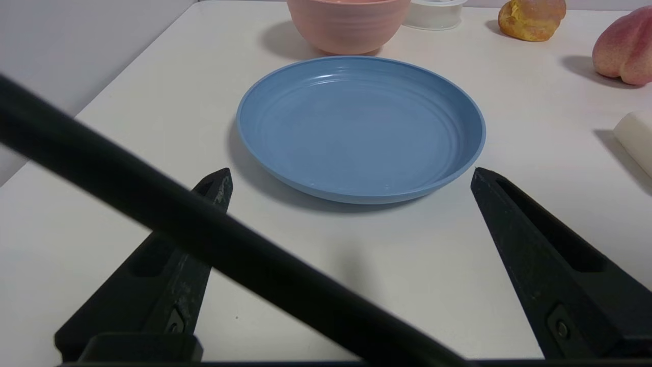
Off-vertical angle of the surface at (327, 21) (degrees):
19
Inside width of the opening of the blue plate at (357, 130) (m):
0.19
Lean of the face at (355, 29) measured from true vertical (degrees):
20
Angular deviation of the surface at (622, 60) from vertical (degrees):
14
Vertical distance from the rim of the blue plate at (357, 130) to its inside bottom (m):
0.02
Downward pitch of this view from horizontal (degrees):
45
